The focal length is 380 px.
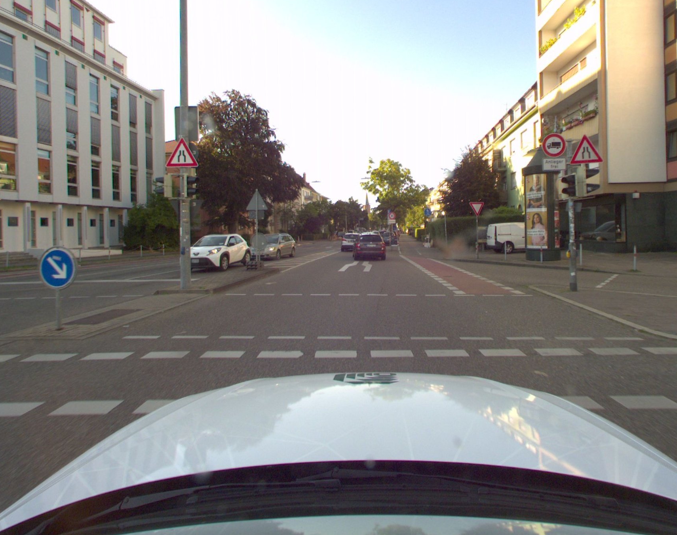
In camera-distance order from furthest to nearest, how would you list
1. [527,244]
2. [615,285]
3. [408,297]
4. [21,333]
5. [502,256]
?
1. [502,256]
2. [527,244]
3. [615,285]
4. [408,297]
5. [21,333]

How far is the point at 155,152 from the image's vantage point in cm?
4088

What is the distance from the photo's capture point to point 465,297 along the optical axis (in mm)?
8964

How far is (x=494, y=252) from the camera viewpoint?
2428 cm

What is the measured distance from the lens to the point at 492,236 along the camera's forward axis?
74.3 feet

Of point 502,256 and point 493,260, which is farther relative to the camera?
point 502,256

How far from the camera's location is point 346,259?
22.1 metres

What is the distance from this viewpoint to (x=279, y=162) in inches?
1647

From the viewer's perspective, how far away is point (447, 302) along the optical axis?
836cm

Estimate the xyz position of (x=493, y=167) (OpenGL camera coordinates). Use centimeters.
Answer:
(1509, 950, -3553)

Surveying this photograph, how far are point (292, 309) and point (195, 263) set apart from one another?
892 centimetres

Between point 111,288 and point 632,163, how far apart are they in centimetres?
2283

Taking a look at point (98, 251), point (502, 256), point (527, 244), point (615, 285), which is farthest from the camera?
point (98, 251)

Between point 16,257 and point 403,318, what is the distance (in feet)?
99.9

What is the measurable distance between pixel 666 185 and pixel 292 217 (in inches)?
2272

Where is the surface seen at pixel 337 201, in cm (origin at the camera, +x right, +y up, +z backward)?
(-1, 1292, -7507)

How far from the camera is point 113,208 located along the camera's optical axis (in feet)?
123

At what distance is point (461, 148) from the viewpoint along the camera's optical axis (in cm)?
3771

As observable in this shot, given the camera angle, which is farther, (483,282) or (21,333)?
(483,282)

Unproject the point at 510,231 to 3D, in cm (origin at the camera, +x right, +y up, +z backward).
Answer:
(1006, 205, -2169)

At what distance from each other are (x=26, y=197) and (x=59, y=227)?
3.25 meters

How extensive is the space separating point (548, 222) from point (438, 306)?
40.2ft

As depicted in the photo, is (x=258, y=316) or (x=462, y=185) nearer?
(x=258, y=316)
